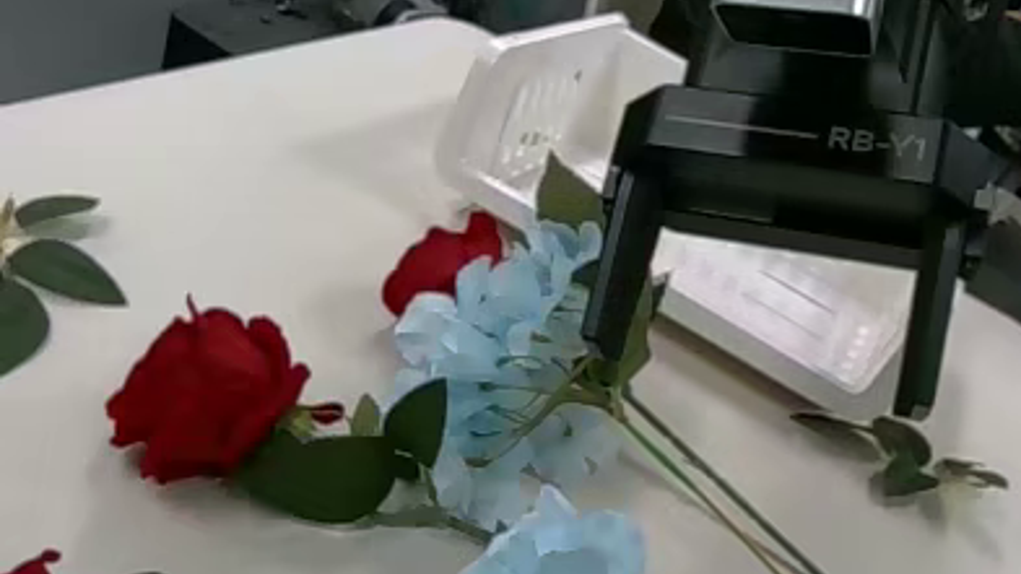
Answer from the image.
Set the gripper width for the red flower at <209, 390>: how wide is it?
(1) 7.8 cm (2) 14.4 cm
=> 1
How far into the scene is the red flower at <209, 390>, counting from the camera?
(1) 11.0 cm (2) 5.7 cm (3) 40.7 cm (4) 21.2 cm
=> 3
